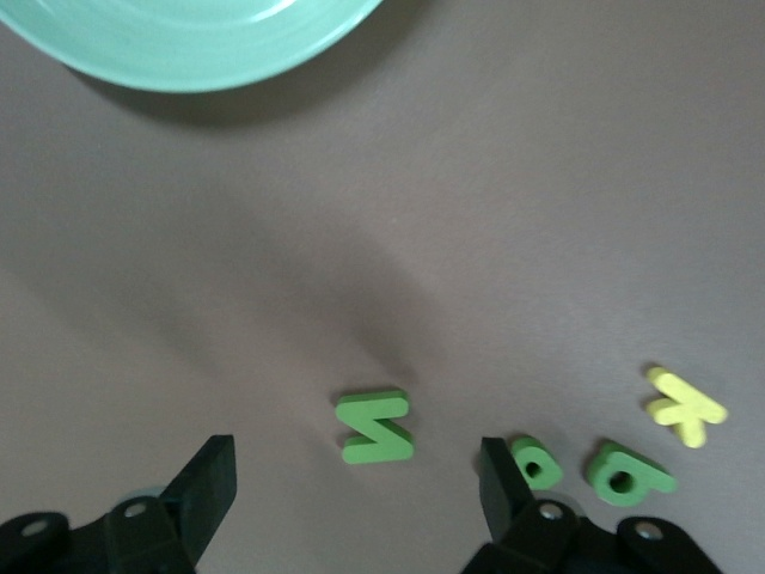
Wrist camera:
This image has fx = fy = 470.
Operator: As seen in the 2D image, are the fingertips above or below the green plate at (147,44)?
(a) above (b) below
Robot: (b) below
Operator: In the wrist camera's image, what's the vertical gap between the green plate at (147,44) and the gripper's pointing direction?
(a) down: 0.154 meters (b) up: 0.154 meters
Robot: (b) up: 0.154 meters
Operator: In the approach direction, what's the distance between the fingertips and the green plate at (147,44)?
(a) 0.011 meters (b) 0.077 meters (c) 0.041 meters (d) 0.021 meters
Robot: (d) 0.021 meters
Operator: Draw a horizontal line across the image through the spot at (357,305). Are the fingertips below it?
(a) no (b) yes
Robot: (b) yes
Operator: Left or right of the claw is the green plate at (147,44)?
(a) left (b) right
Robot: (a) left
